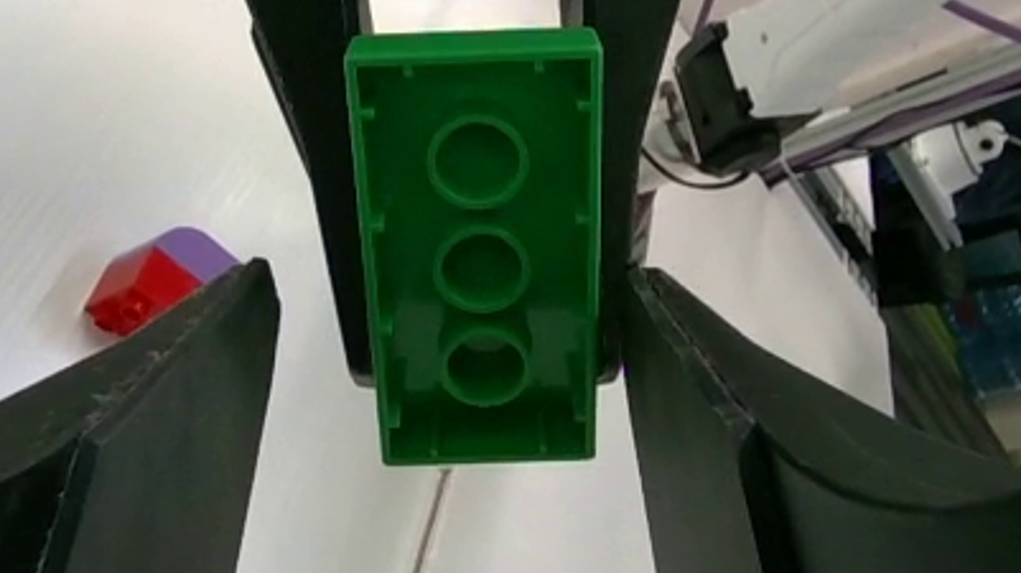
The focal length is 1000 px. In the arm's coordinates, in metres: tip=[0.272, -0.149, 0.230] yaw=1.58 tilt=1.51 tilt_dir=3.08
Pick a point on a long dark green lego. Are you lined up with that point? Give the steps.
Long dark green lego: at (474, 123)
Where the gripper would land, going straight down: (443, 288)
Gap right in the picture ≈ -0.018 m, after correcting for the viewing angle (in raw pixels, the point is right of the landing spot)
Gap up in the picture ≈ 0.010 m
Picture right, in the arm's axes = (cos(yaw), sin(yaw)) = (cos(1.58), sin(1.58)) = (-0.009, 1.000)
Picture up, in the arm's axes = (-sin(yaw), cos(yaw)) = (-1.000, -0.009)
Move = gap right * picture right + gap up * picture up = -0.018 * (-0.009, 1.000) + 0.010 * (-1.000, -0.009) = (-0.010, -0.018) m
Goal = tip + move = (0.272, -0.149) + (-0.010, -0.018) = (0.262, -0.167) m
Length of the move = sqrt((-0.010)^2 + (-0.018)^2) = 0.021 m
Lined up (within 0.02 m)? 0.021 >= 0.02, so no
